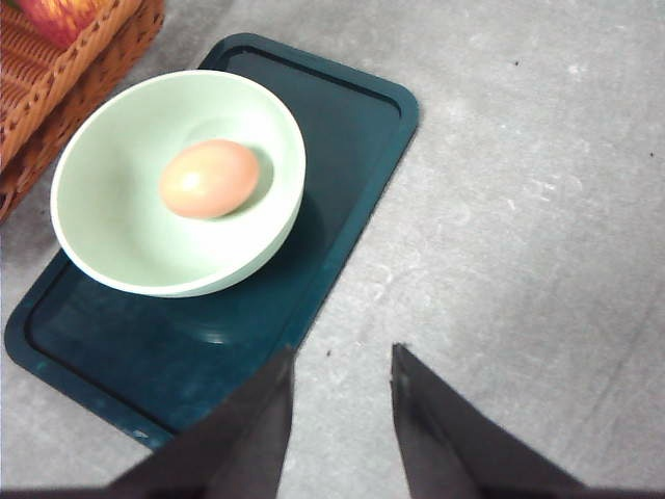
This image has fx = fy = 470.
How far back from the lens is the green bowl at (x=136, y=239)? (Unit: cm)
28.1 cm.
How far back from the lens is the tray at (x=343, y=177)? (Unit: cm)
30.6 cm.
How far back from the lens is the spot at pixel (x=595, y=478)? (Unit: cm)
23.5 cm.
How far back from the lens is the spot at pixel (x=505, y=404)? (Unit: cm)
25.1 cm.
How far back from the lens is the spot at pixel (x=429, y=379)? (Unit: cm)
10.3 cm.
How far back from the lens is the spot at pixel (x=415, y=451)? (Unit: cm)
9.7 cm.
